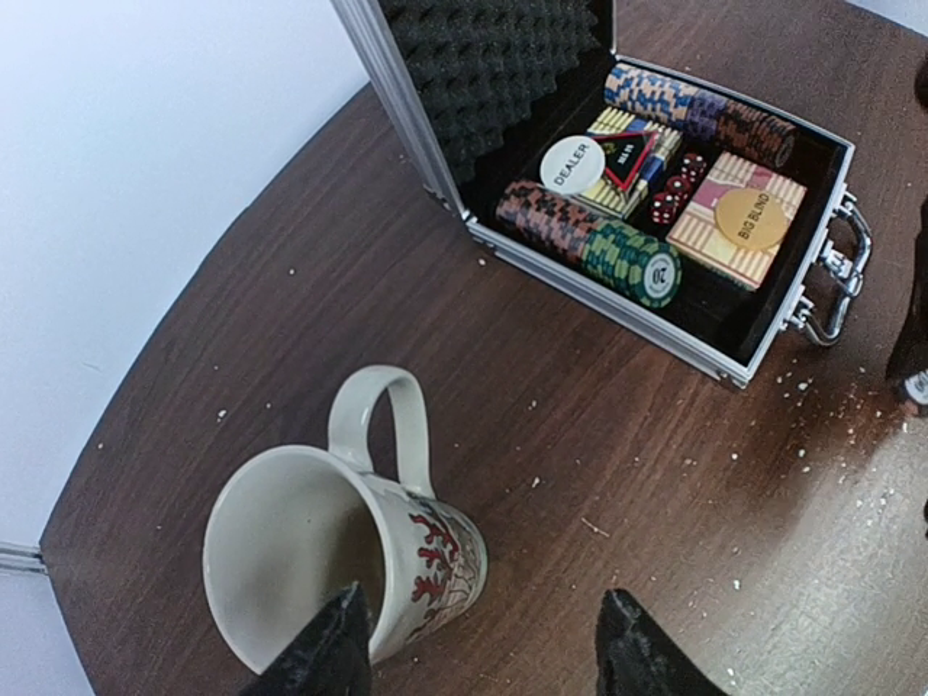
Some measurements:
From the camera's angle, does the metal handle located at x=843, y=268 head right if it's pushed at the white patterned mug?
no

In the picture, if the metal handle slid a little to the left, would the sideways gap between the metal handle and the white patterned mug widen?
no

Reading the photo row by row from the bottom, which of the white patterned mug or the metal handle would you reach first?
the white patterned mug

